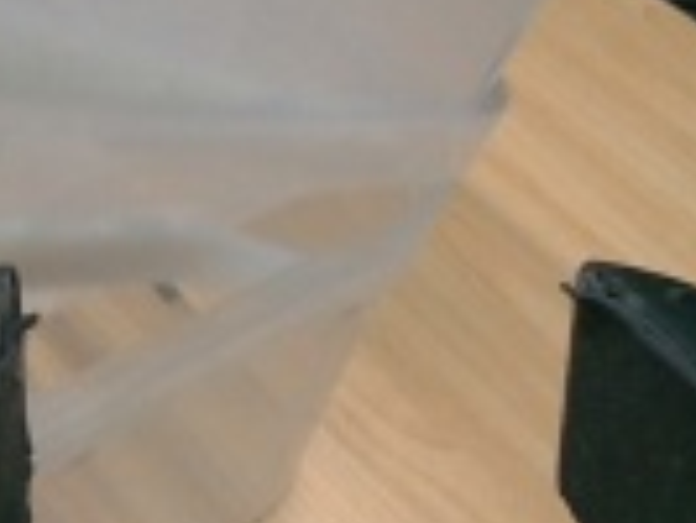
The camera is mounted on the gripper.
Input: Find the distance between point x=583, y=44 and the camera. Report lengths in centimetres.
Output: Depth: 44.8 cm.
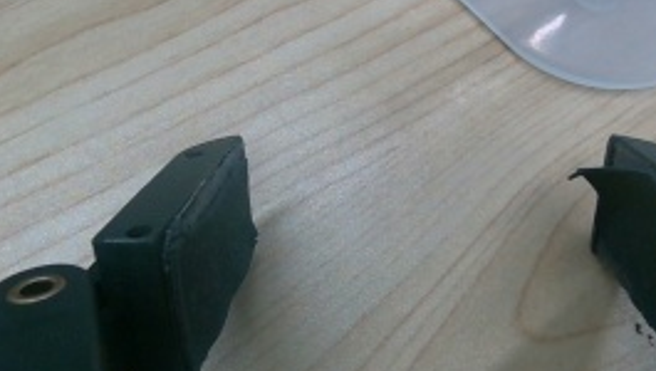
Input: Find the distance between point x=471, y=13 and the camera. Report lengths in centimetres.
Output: Depth: 12.8 cm.
